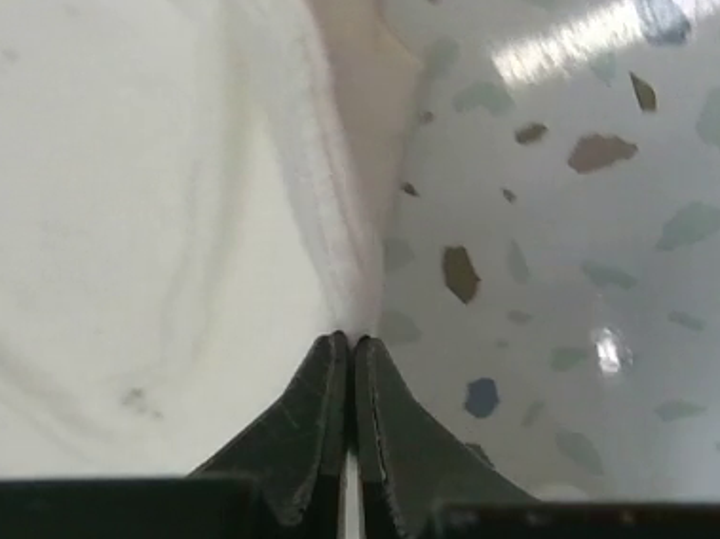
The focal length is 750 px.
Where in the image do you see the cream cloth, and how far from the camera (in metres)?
(21, 137), 0.322 metres

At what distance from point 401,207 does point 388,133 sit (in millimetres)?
27

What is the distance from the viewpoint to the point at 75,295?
12.95 inches

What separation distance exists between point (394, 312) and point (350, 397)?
16.2 centimetres

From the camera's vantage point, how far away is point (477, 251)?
258 mm

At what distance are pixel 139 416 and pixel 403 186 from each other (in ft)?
0.528

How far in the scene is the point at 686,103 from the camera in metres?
0.224

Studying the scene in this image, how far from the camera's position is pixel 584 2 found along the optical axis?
229 millimetres

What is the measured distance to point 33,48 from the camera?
310 mm

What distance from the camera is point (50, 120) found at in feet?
1.031

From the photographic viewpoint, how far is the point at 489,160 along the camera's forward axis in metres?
0.250

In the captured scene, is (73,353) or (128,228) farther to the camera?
(73,353)

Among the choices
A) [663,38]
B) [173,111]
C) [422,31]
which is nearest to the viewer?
[663,38]

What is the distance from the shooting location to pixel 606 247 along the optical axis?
9.51 inches

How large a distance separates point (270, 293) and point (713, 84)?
0.557 feet

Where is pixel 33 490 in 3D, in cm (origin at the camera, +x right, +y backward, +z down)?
(-1.5, -3.4, 1.0)

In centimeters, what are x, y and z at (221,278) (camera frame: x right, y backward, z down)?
(-5.5, -29.9, 0.3)

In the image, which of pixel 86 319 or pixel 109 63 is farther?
pixel 86 319
